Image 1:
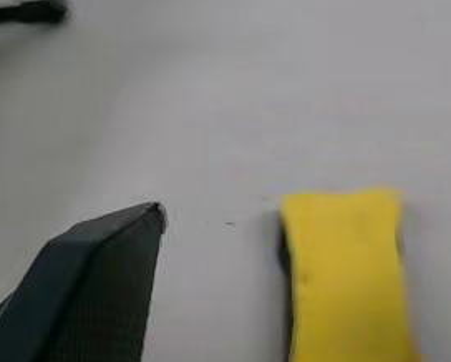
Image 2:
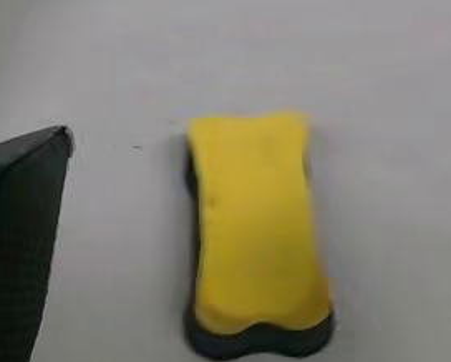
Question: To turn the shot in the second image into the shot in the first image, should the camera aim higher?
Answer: yes

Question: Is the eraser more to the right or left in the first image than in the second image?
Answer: right

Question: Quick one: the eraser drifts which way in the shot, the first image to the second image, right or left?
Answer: left

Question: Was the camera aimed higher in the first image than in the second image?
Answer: yes

